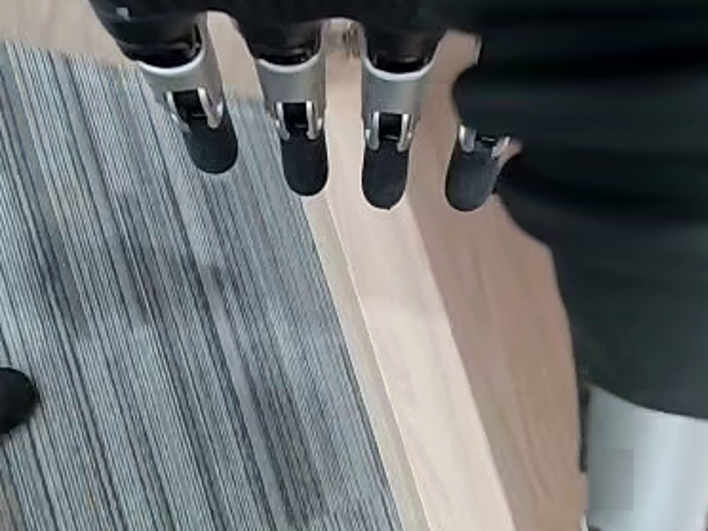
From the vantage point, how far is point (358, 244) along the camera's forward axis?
0.658m

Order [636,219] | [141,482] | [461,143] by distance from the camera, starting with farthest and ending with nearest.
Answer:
1. [141,482]
2. [461,143]
3. [636,219]

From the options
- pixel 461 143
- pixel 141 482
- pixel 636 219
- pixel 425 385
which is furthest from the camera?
pixel 425 385

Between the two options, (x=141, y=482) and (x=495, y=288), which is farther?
(x=495, y=288)

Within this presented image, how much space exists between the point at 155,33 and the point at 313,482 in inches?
22.85

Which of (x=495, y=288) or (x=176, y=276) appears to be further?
(x=495, y=288)

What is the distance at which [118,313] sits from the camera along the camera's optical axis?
58.8 centimetres

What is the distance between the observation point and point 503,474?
64.2cm

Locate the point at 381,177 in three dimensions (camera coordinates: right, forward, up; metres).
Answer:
(0.009, 0.195, 0.028)

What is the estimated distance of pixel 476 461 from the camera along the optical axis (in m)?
0.635

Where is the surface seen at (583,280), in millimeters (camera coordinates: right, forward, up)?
(25, 66, -2)

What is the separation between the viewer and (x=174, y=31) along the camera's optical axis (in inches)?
4.28

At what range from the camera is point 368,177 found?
7.84 inches

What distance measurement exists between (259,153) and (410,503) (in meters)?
0.428

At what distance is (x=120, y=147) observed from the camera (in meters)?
0.637

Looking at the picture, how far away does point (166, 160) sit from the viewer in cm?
65.4

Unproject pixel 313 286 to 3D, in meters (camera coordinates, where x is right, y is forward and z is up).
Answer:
(-0.047, 0.682, -0.025)

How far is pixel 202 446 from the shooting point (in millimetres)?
583

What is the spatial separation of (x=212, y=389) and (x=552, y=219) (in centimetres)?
57.9

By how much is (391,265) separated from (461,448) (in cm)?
21.5

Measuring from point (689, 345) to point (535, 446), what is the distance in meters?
0.661

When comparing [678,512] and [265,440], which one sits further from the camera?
[265,440]

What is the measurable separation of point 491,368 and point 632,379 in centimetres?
63.0
